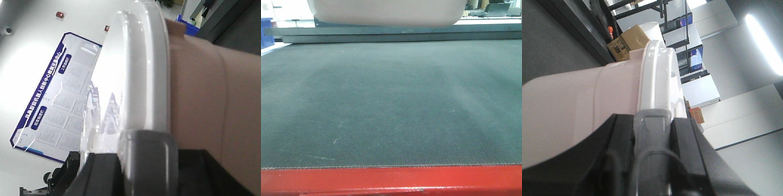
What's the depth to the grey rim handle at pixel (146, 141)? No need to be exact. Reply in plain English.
Close to 96mm.

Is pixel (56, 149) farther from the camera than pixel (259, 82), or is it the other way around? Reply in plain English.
Pixel (56, 149) is further.

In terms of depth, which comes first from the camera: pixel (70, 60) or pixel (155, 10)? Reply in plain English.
Pixel (155, 10) is nearer.

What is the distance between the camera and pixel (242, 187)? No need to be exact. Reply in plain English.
The camera is 83mm from pixel (242, 187).

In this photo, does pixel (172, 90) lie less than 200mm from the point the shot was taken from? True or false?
true

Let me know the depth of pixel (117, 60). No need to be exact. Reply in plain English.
That's 179mm.

